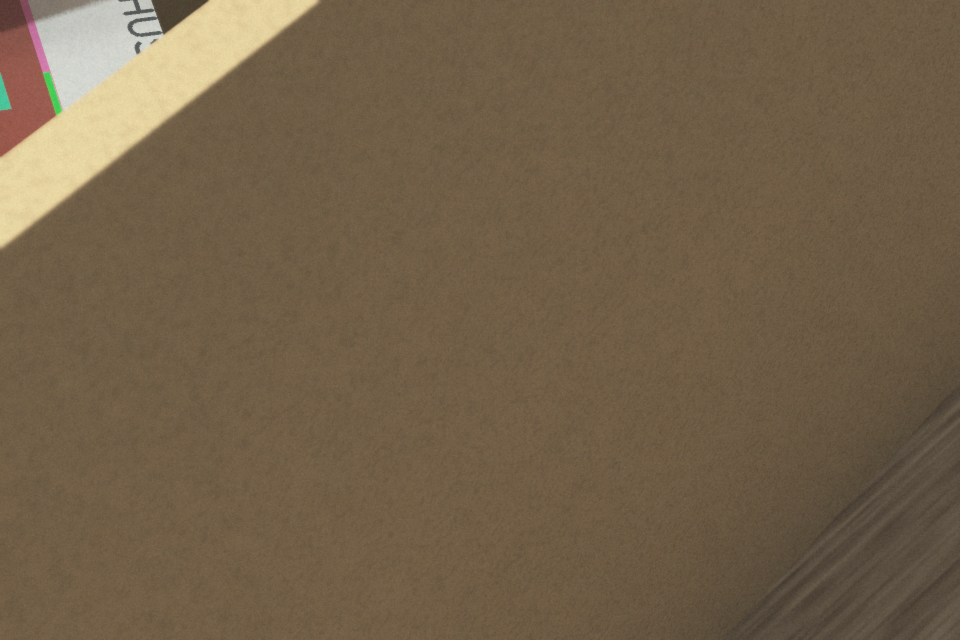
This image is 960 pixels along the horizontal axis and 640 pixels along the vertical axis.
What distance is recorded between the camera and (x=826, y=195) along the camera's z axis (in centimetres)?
39.3

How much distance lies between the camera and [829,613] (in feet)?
1.53

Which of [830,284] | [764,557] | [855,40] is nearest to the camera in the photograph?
[855,40]

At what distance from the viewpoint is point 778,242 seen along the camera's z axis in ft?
1.27

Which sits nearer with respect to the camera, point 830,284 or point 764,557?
point 830,284

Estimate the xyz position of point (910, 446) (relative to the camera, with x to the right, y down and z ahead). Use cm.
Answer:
(8.4, 2.5, 49.3)

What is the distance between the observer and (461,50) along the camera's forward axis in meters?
0.28

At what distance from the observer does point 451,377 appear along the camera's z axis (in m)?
0.32

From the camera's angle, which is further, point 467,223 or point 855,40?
point 855,40

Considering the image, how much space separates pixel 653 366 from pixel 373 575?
0.06m

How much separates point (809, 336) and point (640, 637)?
2.31 inches

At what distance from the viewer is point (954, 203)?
44.5 centimetres

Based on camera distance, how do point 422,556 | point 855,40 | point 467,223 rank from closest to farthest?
point 467,223 → point 422,556 → point 855,40

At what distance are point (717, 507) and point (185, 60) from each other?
199 mm

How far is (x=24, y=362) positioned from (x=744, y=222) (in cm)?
15.3

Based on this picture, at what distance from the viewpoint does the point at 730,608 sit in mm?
459

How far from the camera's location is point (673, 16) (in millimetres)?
319

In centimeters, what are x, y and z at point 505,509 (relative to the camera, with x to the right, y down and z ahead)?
(0.4, 2.7, 35.5)

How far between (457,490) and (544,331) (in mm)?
25

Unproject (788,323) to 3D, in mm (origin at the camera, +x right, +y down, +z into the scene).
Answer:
(50, 1, 408)

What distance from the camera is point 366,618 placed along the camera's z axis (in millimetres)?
336

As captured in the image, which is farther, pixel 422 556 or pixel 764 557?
pixel 764 557

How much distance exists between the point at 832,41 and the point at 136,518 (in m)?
0.14
